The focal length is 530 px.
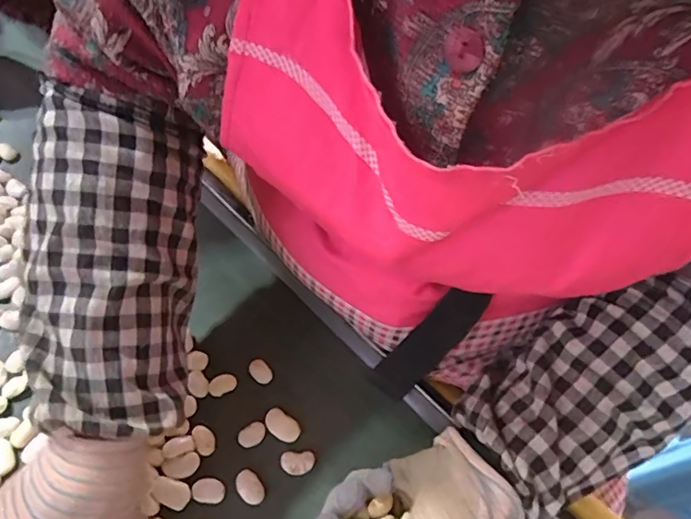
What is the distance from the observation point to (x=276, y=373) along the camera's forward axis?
0.447 m

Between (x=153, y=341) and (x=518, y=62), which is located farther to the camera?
(x=153, y=341)

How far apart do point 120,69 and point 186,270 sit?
133 mm

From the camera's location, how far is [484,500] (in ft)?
1.094

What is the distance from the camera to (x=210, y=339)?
457 mm

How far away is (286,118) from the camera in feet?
0.838

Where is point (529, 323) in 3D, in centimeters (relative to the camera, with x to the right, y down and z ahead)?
(13.9, 4.8, 40.1)

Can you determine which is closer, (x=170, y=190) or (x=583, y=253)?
(x=583, y=253)

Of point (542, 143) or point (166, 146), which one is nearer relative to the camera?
point (542, 143)

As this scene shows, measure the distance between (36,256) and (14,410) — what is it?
17.4cm

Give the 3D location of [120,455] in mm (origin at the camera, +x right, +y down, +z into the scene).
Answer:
(-136, 119, 317)

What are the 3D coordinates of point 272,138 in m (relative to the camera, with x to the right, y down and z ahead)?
(-0.038, -0.063, 0.271)

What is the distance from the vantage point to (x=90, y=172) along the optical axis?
0.304 meters

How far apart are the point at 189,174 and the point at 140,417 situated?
156 mm

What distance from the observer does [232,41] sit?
0.775 ft

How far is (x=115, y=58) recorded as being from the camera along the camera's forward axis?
0.929 feet

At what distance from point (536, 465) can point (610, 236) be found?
0.174 metres

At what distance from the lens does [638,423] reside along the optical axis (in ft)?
1.130

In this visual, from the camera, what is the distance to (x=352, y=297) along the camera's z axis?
1.274ft

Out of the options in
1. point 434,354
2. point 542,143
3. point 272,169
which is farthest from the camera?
point 434,354

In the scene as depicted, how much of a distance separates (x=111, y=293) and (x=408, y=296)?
7.51 inches

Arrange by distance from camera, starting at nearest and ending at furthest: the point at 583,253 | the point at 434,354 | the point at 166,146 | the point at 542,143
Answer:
the point at 542,143 < the point at 583,253 < the point at 166,146 < the point at 434,354

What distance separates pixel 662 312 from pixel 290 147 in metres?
0.255
